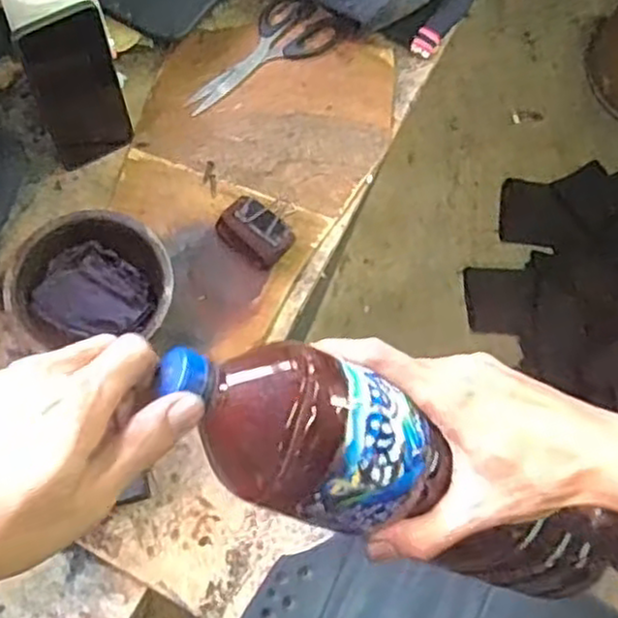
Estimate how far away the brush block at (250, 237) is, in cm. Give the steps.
Endpoints: (226, 207), (284, 256)
Actual span ≈ 7.1 cm
Span in pixels = √((284 − 226)² + (256 − 207)²) = 76 px
Focal length ≈ 720 px
Distance from the camera = focal length × actual span / span in pixels = 720 × 7.1 / 76 = 67.3 cm
